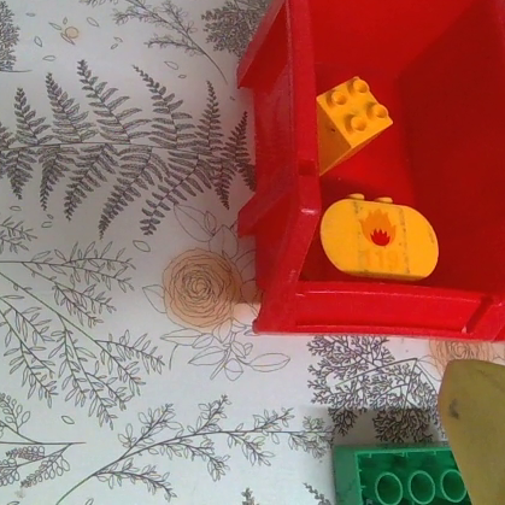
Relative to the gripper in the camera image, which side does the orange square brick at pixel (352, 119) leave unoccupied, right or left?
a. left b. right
a.
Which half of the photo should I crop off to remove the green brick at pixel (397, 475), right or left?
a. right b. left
a.
